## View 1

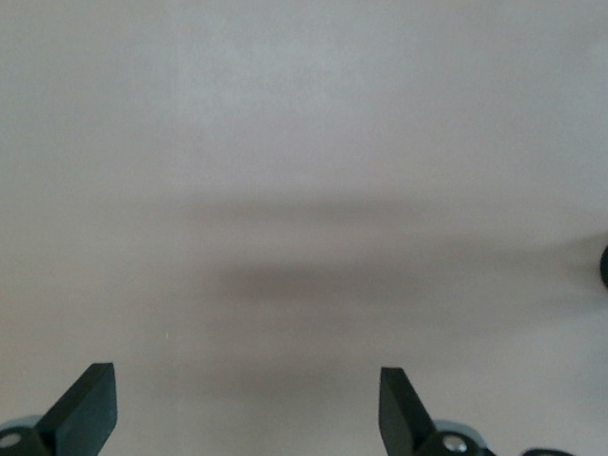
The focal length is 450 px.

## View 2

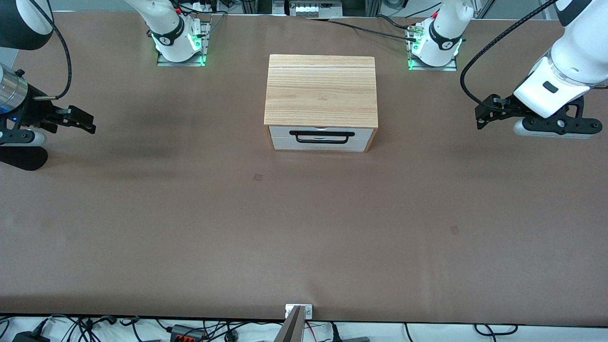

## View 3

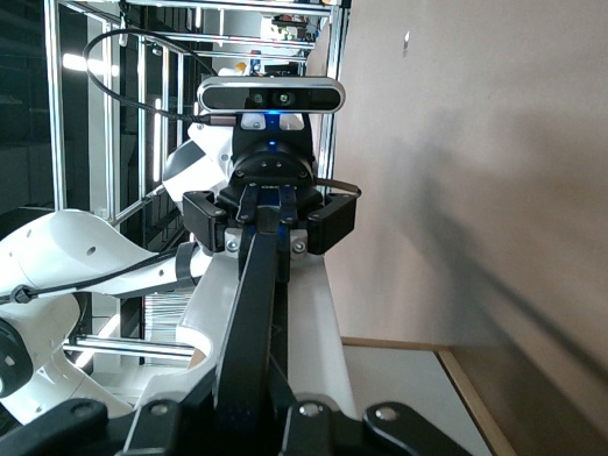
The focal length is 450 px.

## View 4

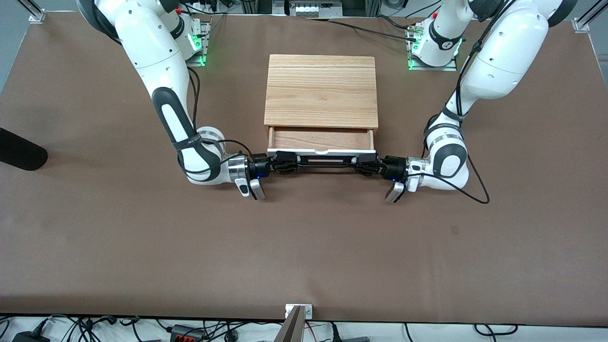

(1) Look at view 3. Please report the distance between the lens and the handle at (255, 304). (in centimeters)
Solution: 17.0 cm.
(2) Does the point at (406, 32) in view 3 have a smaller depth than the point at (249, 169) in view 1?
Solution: No.
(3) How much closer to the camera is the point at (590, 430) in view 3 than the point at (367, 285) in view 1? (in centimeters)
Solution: 32.2 cm.
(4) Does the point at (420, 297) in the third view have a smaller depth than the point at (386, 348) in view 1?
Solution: Yes.
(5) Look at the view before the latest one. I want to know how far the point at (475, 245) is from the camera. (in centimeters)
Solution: 34.8 cm.
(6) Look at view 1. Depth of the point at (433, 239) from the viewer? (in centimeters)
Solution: 52.7 cm.
